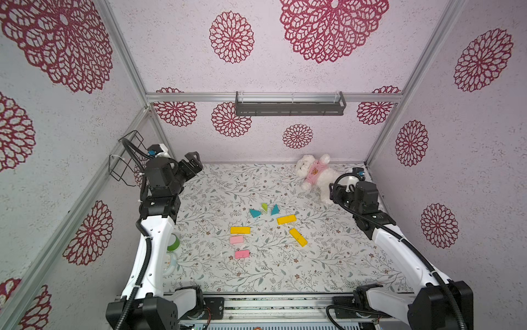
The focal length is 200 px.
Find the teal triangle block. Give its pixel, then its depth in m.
(255, 213), 1.022 m
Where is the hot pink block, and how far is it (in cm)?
(245, 254), 88.0 cm
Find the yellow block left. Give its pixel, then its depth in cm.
(235, 230), 95.5 cm
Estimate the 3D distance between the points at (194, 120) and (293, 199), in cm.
65.8
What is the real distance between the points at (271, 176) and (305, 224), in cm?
34.4
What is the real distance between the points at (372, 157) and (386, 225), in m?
0.777
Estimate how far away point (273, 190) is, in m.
1.118
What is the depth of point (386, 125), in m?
1.059
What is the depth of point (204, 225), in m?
0.978
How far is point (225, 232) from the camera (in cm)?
95.8
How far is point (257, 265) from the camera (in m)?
0.858
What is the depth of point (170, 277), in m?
0.829
